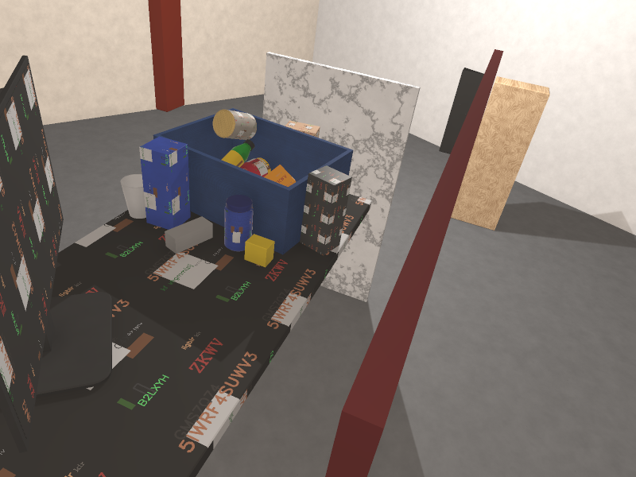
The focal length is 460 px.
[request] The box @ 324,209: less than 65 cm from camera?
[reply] No.
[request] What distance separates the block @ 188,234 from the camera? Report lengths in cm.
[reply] 102.2 cm.
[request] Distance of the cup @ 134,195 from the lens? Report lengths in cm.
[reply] 106.7 cm.
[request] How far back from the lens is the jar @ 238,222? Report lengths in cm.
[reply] 100.2 cm.
